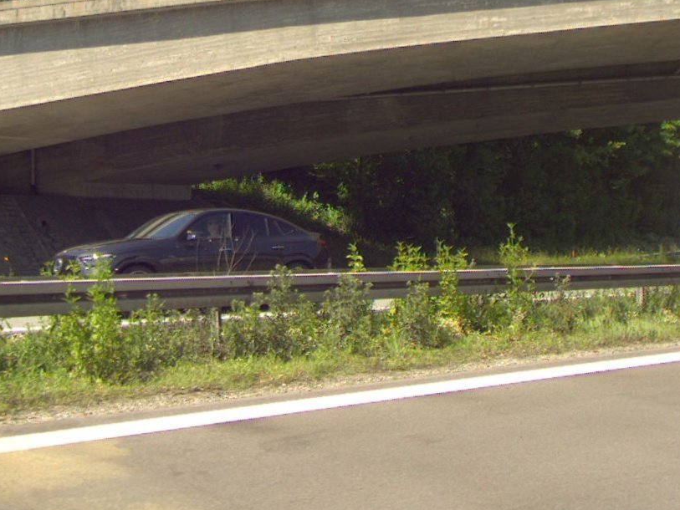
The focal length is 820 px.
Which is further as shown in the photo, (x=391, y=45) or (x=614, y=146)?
(x=614, y=146)

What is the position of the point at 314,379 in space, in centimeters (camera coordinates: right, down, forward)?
(-25, 105, 742)

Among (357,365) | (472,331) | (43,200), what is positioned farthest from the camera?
(43,200)

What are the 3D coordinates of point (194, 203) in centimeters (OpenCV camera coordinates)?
(-660, -221, 3695)

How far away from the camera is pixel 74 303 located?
24.2ft

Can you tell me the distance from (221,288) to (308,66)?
1631cm

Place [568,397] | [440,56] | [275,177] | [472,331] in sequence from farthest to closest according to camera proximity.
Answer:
[275,177]
[440,56]
[472,331]
[568,397]

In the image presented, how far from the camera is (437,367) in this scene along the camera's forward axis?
27.0 feet

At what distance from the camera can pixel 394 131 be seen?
33692mm

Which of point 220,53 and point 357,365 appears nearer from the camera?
point 357,365

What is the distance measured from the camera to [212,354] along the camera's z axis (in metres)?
7.98

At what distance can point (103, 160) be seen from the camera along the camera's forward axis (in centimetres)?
3343

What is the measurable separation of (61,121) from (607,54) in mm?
16898

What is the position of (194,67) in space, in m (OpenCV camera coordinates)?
(-4.09, -5.09, 22.79)

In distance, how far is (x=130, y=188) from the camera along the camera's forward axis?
35.7 metres

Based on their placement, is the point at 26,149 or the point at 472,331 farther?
the point at 26,149

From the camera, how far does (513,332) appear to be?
10.6 m

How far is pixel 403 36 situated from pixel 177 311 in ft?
47.1

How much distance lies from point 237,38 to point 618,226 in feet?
123

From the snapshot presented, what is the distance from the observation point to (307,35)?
22.3 meters

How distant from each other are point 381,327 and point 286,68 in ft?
50.3

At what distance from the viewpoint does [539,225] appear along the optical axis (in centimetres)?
4967

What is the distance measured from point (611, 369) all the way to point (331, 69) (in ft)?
56.5
